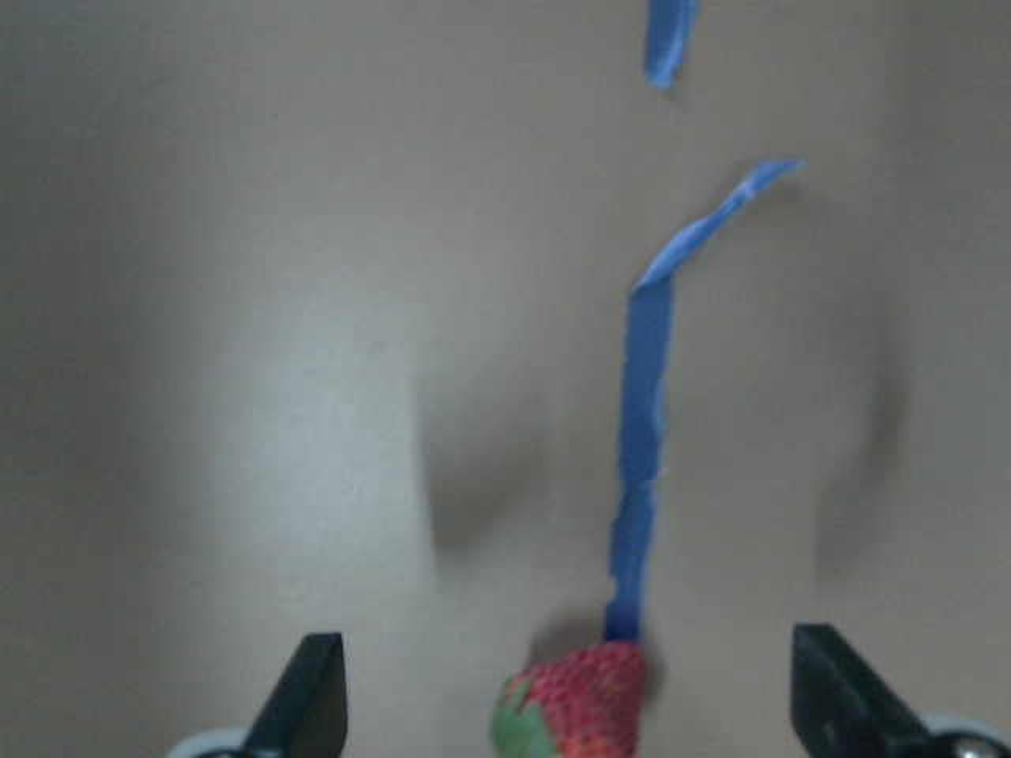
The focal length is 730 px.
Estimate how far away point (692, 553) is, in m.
0.17
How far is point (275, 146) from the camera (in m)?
0.16
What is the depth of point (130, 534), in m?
0.18
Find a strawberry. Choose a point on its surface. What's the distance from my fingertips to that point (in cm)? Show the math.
Where the fingertips would meet: at (563, 645), depth ≈ 16.0 cm
Strawberry: at (571, 706), depth ≈ 16.1 cm
Ahead = object depth - fingertip depth = 16.1 - 16.0 = 0.1 cm
Right of the fingertips ≈ 0.2 cm
Down from the fingertips ≈ 1.4 cm
Straight-line distance = √(ahead² + right² + down²) = √(0.1² + 0.2² + 1.4²) = 1.4 cm
